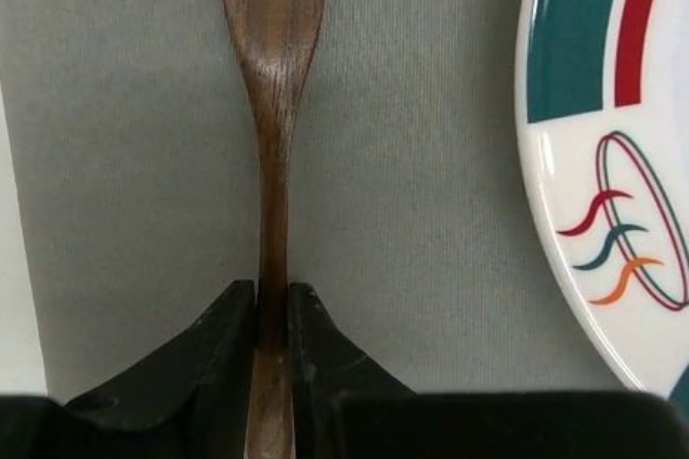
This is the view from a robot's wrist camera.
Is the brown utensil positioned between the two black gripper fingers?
Yes, it is.
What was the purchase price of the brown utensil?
The purchase price cannot be determined from the photo.
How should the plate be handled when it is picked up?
It should be gripped gently but securely by its rim so that it does not slip and break.
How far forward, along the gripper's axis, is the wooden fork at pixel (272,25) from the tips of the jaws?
4.1 cm.
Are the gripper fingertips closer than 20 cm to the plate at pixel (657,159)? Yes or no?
Yes.
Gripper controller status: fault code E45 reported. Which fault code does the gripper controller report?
The gripper controller reports fault code E45.
